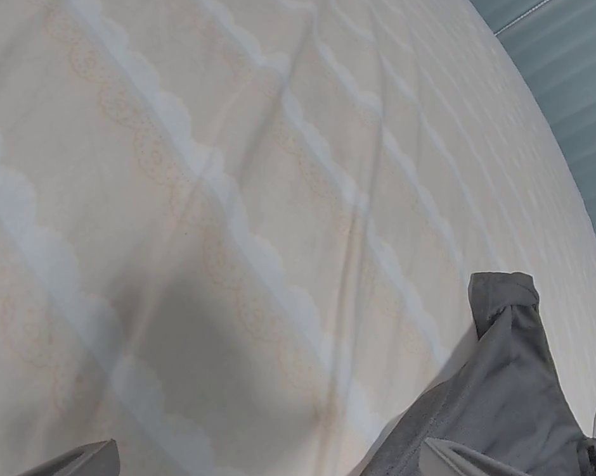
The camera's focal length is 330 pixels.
**Question:** What's the 3D distance the spot at pixel (119, 438) to the spot at pixel (170, 414) in cm?
**Answer:** 2.0 centimeters.

**Question:** What's the 3D distance the spot at pixel (18, 469) to the spot at pixel (538, 301) in cm?
**Answer:** 34.5 centimeters.

**Question:** What's the 3D distance the spot at pixel (92, 108) to the spot at pixel (174, 212) in cm?
**Answer:** 5.8 centimeters.

**Question:** Depth to the spot at pixel (93, 390), please. Measure in cm.
**Answer:** 8.8 centimeters.

